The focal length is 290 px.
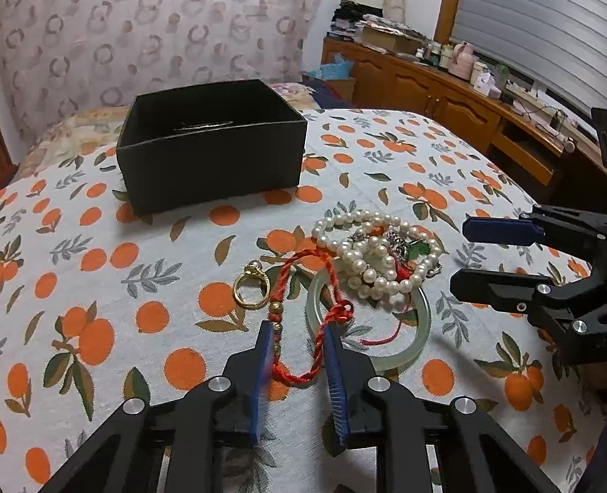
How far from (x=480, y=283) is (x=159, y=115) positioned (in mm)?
296

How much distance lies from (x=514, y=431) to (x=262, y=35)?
7.387ft

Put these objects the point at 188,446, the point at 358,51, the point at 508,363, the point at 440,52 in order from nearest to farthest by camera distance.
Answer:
the point at 188,446 → the point at 508,363 → the point at 440,52 → the point at 358,51

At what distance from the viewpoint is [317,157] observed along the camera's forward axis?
0.860 ft

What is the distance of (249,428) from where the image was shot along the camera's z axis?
0.064 m

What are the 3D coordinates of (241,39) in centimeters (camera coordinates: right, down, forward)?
(-42.8, -146.0, 158.4)

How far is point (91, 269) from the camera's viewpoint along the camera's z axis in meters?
0.146

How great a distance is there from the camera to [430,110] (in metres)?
1.315

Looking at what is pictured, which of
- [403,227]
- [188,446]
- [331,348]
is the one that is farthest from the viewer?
[403,227]

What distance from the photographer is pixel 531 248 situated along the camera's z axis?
0.725 feet

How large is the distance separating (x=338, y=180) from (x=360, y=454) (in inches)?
7.96

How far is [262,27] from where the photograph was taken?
157.0cm

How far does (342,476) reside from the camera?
3.64 inches

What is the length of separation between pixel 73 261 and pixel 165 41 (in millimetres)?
1965

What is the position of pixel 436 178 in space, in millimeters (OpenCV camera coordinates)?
(140, -73, 272)

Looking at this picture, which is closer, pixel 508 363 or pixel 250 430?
pixel 250 430

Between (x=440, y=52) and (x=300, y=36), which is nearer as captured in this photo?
(x=440, y=52)

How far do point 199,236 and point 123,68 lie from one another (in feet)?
6.507

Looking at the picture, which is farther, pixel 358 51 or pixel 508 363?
pixel 358 51

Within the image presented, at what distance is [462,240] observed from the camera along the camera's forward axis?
20.9 cm

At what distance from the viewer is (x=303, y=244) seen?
0.182 metres

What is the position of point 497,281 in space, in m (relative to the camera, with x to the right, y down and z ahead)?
(0.094, 0.016, 0.114)

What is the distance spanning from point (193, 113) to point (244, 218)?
0.147 meters
